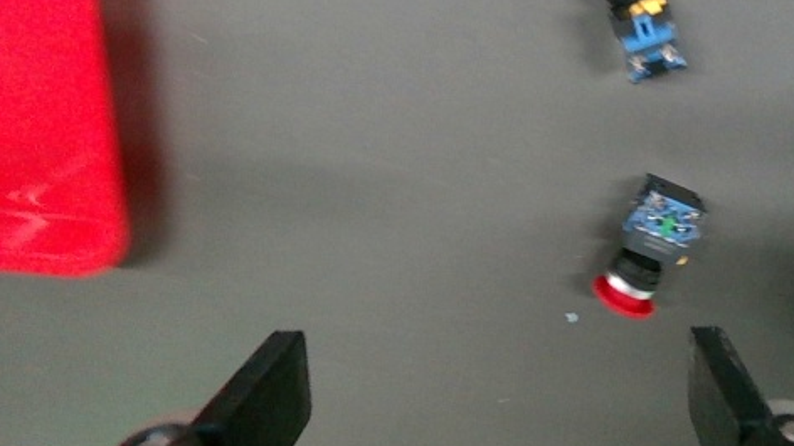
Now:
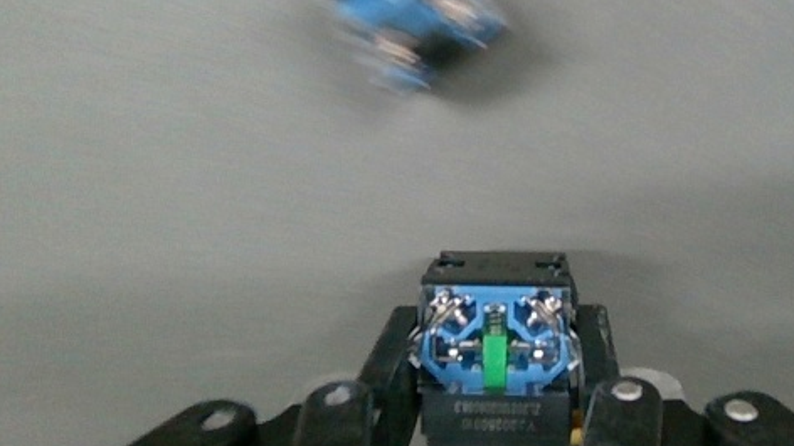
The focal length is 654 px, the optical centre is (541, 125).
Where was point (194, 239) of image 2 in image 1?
[492, 104]
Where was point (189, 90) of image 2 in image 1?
[511, 34]
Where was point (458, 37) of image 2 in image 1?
[665, 66]
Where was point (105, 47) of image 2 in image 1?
[475, 2]
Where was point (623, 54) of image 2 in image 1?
[722, 78]
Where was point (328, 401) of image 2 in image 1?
on the gripper
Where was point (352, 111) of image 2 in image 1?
[588, 67]
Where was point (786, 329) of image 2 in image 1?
[749, 215]
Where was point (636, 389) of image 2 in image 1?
on the gripper
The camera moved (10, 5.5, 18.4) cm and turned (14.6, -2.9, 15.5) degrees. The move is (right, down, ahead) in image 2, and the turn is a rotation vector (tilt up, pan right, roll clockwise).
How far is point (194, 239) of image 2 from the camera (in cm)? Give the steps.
Match in image 1: (492, 104)
Lens distortion: small
Without the rotation = (492, 104) rotated by (-14.6, 2.9, -15.5) degrees = (543, 281)
Disparity in x = 543 - 194 = 349 px
Pixels from centre = 543 - 541 = 2 px
Depth = (focal length * move right - pixels from centre * move ahead) / disparity = (654 * 10 - 2 * 18.4) / 349 = (6540 - 36.8) / 349 = 6503.2 / 349 = 18.6 cm
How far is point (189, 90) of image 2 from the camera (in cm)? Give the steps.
Match in image 1: (511, 34)
Lens distortion: small
Without the rotation = (511, 34) rotated by (-14.6, 2.9, -15.5) degrees = (543, 206)
Disparity in x = 543 - 189 = 354 px
Pixels from centre = 543 - 541 = 2 px
Depth = (focal length * move right - pixels from centre * move ahead) / disparity = (654 * 10 - 2 * 18.4) / 354 = (6540 - 36.8) / 354 = 6503.2 / 354 = 18.4 cm
